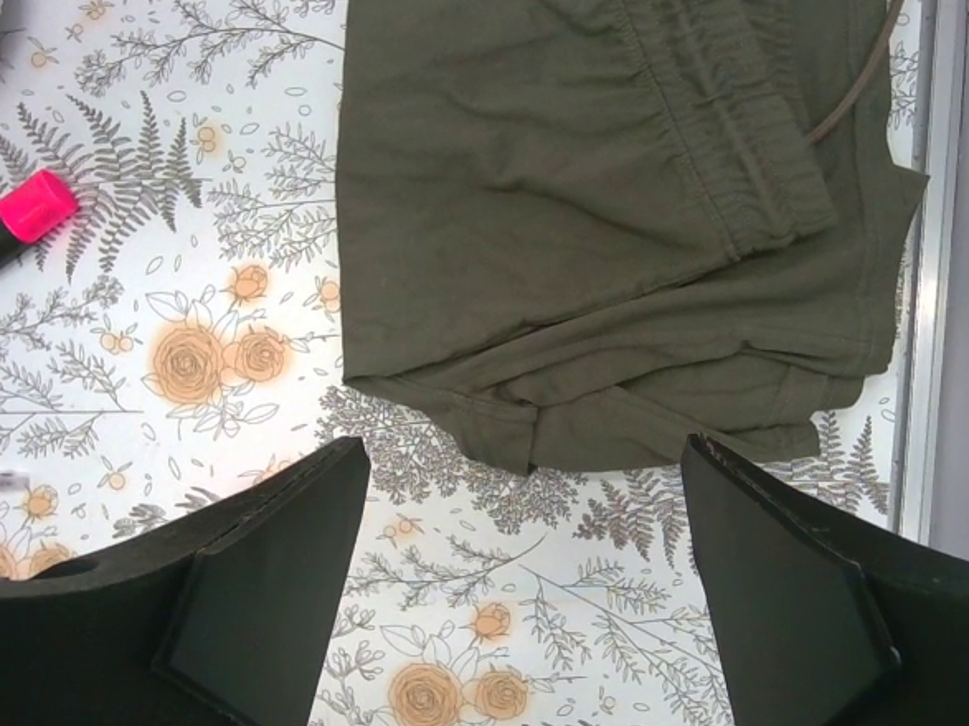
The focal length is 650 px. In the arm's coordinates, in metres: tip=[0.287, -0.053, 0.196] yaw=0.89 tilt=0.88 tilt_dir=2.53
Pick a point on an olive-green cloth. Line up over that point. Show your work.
Olive-green cloth: at (606, 256)
Where the gripper would land: (554, 409)
Error right in the image ≈ 0.025 m
Error up in the image ≈ 0.073 m
Image right, in the arm's axes = (cos(yaw), sin(yaw)) = (cos(0.89), sin(0.89)) = (0.629, 0.777)
Image up, in the arm's axes = (-sin(yaw), cos(yaw)) = (-0.777, 0.629)
Move = error right * image right + error up * image up = 0.025 * (0.629, 0.777) + 0.073 * (-0.777, 0.629) = (-0.041, 0.065) m
Goal = tip + move = (0.287, -0.053) + (-0.041, 0.065) = (0.246, 0.012) m
Length of the move = sqrt((-0.041)^2 + 0.065^2) = 0.077 m
Already lined up (within 0.02 m)? 0.077 >= 0.02, so no
